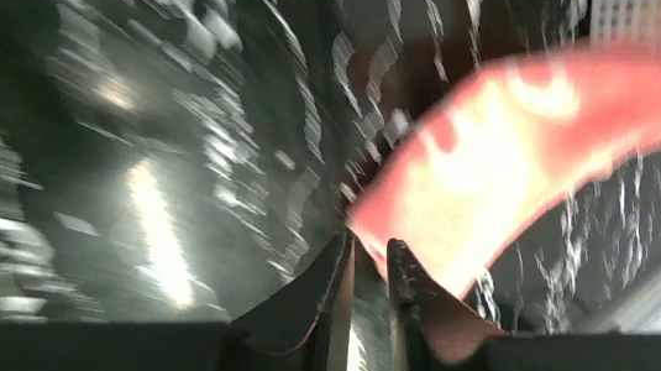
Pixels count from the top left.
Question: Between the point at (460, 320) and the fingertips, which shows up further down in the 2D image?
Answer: the point at (460, 320)

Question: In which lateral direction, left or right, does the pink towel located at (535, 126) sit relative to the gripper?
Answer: right

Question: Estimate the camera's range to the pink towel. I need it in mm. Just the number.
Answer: 287

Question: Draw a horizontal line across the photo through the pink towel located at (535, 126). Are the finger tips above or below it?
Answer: below

